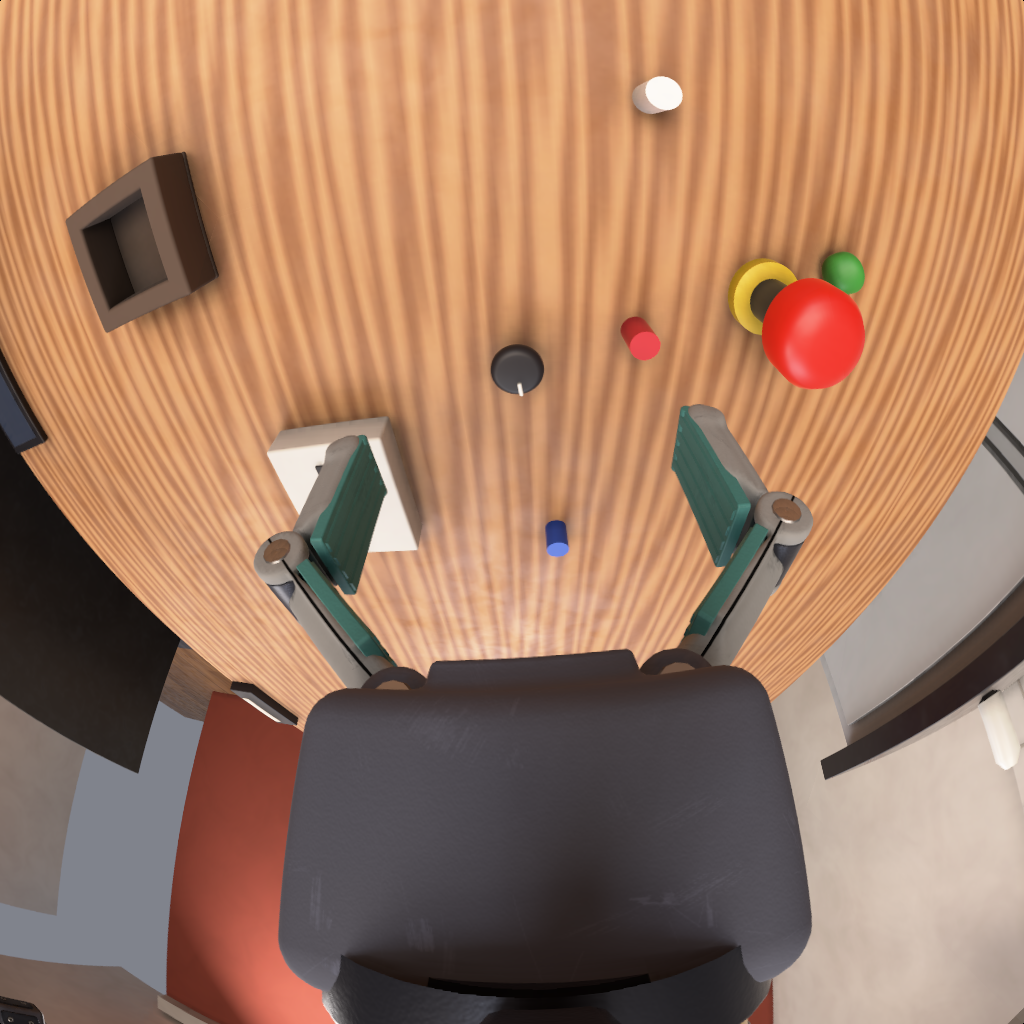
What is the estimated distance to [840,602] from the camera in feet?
1.439

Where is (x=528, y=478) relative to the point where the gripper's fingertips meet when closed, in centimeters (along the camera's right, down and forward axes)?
(0.7, -0.2, 15.8)

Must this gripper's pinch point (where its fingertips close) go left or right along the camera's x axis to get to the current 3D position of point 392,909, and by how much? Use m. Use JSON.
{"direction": "left", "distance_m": 0.018}

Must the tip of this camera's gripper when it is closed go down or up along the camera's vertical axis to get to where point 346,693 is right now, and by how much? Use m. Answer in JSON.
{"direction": "down", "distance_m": 0.048}

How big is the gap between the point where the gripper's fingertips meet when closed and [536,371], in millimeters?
95

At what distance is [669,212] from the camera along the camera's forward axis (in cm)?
16.8

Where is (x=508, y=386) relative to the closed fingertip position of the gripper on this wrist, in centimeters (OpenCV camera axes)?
(-0.6, -4.5, 8.6)

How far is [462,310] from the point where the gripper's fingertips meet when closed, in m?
0.116

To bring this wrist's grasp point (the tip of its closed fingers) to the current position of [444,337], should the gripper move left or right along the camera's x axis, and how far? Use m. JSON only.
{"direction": "left", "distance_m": 0.040}

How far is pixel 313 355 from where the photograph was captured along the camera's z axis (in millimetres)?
223

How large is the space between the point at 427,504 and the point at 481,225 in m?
0.193

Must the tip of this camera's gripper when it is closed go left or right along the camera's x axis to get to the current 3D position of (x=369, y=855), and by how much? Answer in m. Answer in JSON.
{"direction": "left", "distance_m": 0.021}

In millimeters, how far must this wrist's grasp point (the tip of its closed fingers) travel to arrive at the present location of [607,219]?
133

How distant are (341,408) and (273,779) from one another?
3367 mm

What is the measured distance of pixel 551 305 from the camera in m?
0.208

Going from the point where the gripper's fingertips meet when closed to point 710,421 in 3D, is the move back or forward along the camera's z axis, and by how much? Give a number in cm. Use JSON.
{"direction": "back", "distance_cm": 2.1}

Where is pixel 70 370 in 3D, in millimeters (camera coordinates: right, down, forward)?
(-343, -110, 200)

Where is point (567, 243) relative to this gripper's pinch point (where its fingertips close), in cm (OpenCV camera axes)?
(2.3, -11.0, 4.9)

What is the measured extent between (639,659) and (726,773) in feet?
1.650

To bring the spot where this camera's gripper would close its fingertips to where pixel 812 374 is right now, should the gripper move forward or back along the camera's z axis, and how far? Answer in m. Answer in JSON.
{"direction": "forward", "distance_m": 0.021}
